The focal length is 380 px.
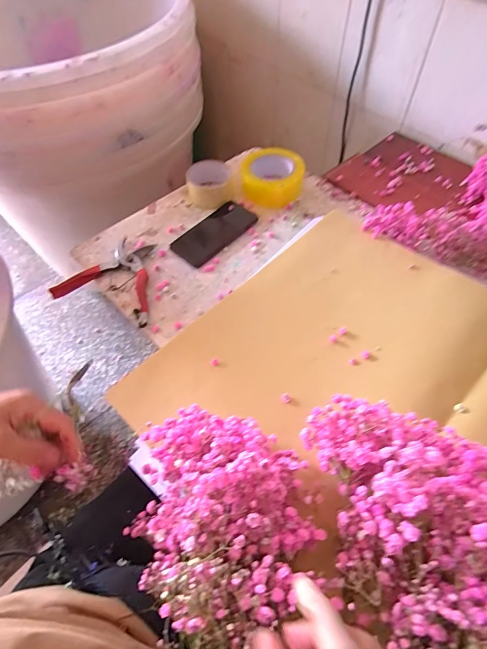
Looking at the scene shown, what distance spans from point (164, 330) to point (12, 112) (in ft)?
1.782

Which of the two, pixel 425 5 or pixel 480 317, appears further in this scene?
pixel 425 5

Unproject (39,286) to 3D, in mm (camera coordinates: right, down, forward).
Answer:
(-786, -149, 1468)

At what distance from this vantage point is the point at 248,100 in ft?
4.458

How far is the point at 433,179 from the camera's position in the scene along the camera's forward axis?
0.776 meters

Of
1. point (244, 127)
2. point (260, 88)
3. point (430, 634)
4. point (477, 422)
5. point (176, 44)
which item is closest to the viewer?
point (430, 634)

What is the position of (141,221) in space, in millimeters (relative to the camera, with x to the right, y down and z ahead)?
(-192, -194, 716)

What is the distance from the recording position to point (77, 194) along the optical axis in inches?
35.22

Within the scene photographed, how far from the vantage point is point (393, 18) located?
2.587ft

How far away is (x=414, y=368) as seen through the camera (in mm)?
506

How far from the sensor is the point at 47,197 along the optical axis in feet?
2.910

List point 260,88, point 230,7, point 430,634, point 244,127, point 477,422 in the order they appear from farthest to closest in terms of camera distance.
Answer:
point 244,127, point 260,88, point 230,7, point 477,422, point 430,634

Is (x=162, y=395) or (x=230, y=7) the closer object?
(x=162, y=395)

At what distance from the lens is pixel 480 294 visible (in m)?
0.564

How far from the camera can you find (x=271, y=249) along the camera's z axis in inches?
26.66

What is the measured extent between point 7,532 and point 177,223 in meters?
0.902

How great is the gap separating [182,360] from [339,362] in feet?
0.697

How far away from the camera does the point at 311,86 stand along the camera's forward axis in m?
1.052

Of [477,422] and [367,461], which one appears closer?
[367,461]

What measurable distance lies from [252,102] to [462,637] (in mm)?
1478

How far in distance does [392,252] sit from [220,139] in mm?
1178

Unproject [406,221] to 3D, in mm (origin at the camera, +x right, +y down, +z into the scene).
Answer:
(275, -174, 639)

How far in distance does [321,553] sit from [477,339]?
1.172 ft
